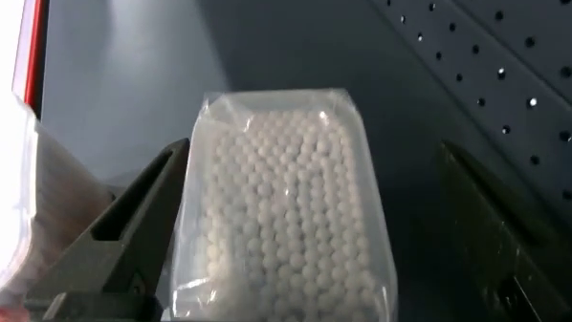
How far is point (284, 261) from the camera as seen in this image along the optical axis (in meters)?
0.089

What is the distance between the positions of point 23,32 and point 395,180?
1.080 ft

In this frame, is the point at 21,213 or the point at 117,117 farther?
the point at 117,117

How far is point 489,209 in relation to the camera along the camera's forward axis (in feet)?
0.287

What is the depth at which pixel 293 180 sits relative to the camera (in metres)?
0.102

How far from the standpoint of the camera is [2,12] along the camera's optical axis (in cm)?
29.0

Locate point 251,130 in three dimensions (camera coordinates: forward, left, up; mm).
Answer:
(113, 12, 11)

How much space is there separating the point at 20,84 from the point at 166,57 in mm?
110

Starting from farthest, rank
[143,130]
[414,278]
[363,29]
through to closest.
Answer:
[363,29]
[143,130]
[414,278]

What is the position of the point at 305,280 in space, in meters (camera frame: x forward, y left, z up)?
(0.086, -0.006, -0.032)

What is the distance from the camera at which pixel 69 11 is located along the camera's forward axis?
290 millimetres

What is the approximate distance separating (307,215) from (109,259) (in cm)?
5.2

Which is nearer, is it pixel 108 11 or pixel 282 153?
pixel 282 153

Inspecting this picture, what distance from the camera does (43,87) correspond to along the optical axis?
0.240 metres

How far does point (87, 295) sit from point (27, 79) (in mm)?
258

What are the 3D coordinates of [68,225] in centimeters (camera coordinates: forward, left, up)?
(13.0, 8.9, -2.7)

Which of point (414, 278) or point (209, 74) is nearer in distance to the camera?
point (414, 278)

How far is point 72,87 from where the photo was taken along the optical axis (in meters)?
0.240

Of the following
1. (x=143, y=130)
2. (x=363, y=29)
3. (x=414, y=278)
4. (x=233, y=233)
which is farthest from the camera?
(x=363, y=29)

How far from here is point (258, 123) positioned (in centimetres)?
11.4

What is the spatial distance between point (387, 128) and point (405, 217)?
2.63 inches

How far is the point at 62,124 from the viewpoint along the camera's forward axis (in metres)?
0.221

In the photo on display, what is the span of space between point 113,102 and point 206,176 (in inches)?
6.66
